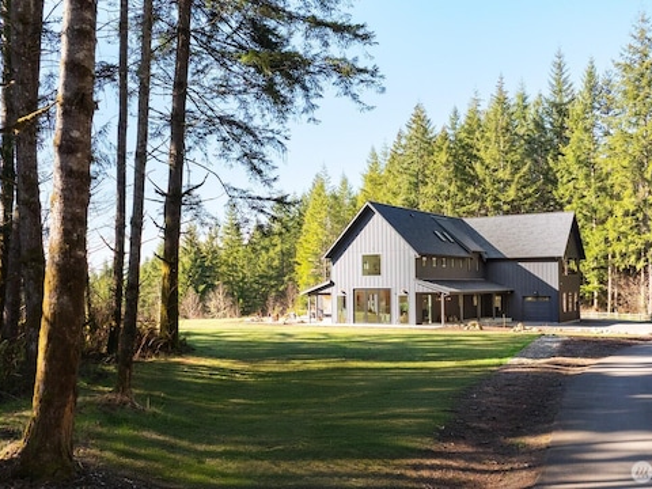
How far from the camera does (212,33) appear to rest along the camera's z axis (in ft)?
50.3

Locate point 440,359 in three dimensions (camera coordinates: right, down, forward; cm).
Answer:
(340, 341, 1717)

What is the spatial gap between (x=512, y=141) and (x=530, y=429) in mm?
49736

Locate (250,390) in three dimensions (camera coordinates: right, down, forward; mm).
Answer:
(-1507, 2914, 11393)

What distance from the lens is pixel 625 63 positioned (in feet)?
155

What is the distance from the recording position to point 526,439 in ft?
27.8

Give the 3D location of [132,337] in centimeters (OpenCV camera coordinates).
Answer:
(-313, 151, 916)

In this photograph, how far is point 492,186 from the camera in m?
53.5

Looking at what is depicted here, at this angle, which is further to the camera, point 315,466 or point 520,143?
point 520,143

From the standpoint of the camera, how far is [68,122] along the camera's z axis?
5216 millimetres

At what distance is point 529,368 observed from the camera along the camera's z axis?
602 inches

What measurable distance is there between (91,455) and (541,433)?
6360mm

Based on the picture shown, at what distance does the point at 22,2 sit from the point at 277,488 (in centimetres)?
785

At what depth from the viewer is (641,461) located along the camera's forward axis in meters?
7.06

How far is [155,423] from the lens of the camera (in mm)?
8010

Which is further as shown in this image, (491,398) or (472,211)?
(472,211)

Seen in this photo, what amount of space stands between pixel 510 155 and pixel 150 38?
47.6 metres

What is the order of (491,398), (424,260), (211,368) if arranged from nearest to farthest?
(491,398) → (211,368) → (424,260)

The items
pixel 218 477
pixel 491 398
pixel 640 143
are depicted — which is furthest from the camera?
pixel 640 143

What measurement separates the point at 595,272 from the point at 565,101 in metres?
20.6

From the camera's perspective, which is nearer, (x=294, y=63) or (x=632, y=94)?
(x=294, y=63)

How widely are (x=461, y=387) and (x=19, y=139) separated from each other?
9534 mm

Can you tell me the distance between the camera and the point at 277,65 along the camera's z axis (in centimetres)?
1460
